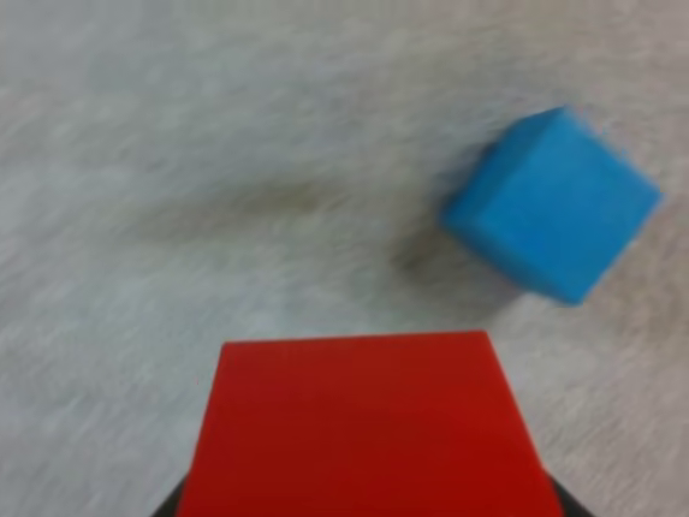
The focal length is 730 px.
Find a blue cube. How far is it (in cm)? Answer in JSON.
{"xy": [551, 206], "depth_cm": 19.8}
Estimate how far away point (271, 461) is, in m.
0.090
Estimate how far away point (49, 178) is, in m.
0.218
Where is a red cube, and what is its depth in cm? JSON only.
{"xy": [369, 452], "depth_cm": 9.0}
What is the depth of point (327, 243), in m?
0.230
